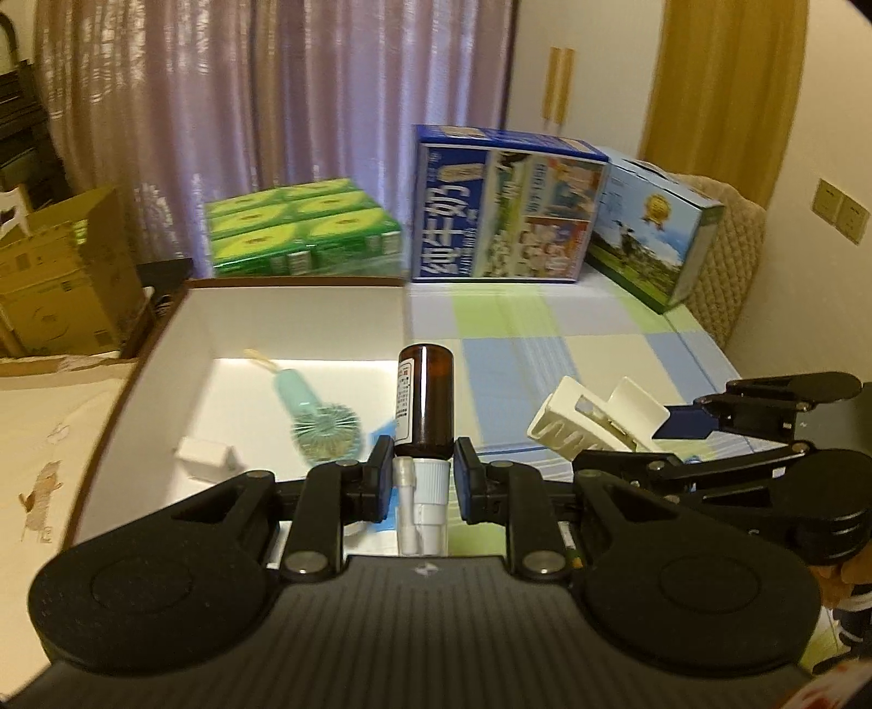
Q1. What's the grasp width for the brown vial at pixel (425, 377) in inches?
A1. Approx. 0.8 inches

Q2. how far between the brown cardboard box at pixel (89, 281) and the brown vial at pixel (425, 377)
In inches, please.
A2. Approx. 40.9 inches

